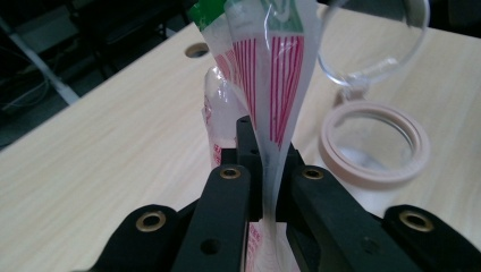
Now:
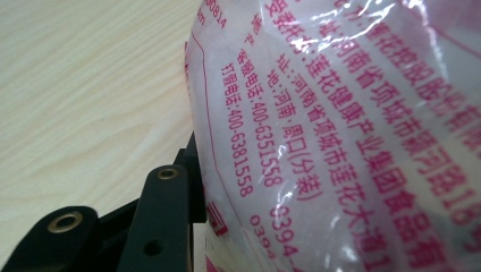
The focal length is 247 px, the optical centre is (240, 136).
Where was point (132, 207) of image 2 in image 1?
on the gripper
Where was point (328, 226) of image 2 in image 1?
out of view
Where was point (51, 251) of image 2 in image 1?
on the gripper
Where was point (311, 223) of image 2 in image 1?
out of view
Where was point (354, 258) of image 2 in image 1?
out of view
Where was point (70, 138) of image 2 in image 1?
out of view
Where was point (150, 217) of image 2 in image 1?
on the gripper
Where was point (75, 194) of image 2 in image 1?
out of view
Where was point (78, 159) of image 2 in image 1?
out of view
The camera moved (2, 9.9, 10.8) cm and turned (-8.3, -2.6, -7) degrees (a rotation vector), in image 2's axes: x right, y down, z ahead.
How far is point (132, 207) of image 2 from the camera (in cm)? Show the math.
Match in image 1: it moves with the camera, so can't triangulate
Depth by eye ≈ 7.2 cm
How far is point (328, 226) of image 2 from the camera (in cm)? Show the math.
Match in image 1: out of view, so can't triangulate
Depth by eye ≈ 5.6 cm
